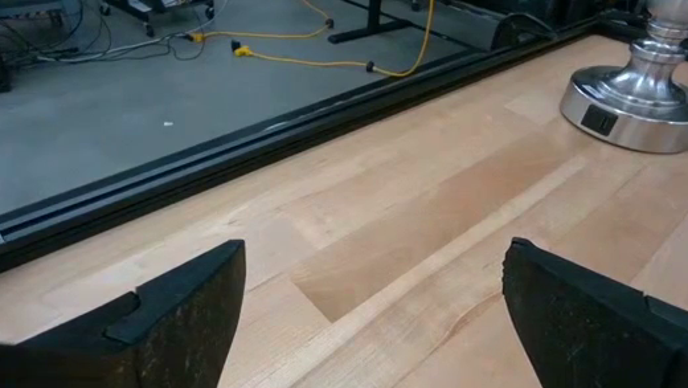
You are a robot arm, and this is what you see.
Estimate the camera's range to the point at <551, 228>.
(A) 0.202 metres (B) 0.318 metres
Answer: (B) 0.318 metres
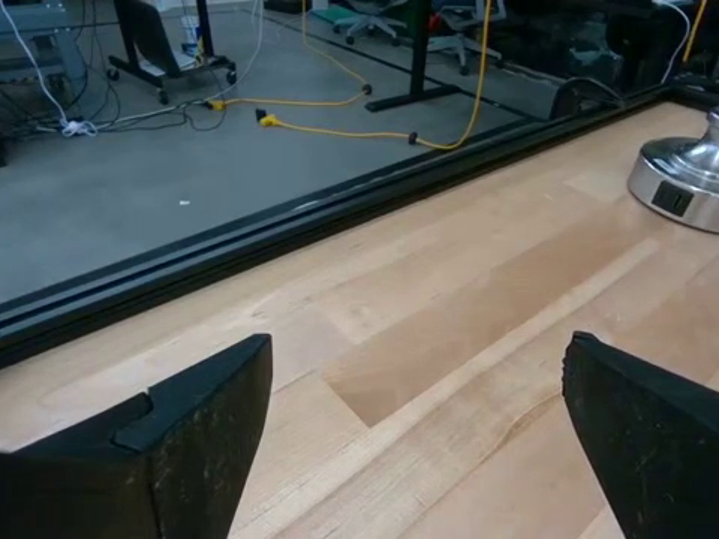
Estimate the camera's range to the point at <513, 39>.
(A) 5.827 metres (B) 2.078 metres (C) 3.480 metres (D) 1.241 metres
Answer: (C) 3.480 metres
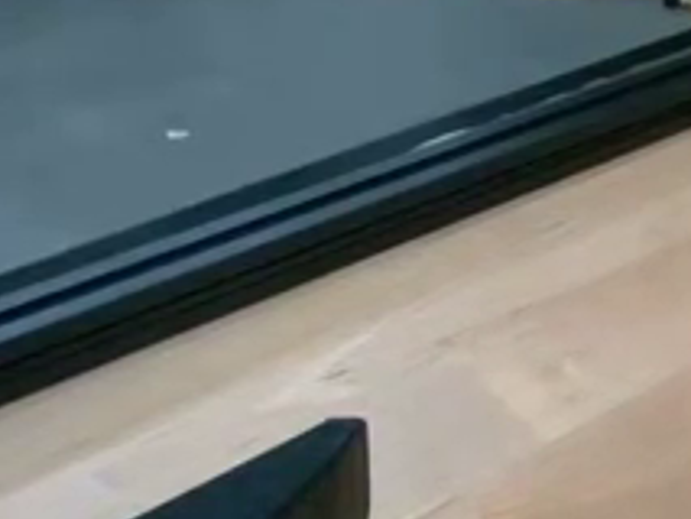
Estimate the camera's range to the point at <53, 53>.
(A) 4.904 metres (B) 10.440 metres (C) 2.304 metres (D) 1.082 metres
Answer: (C) 2.304 metres
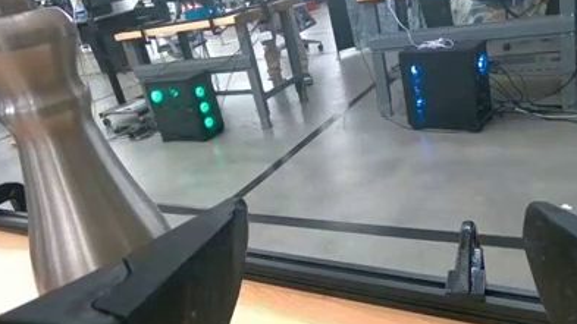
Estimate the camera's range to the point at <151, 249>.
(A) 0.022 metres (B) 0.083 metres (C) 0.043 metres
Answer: (B) 0.083 metres
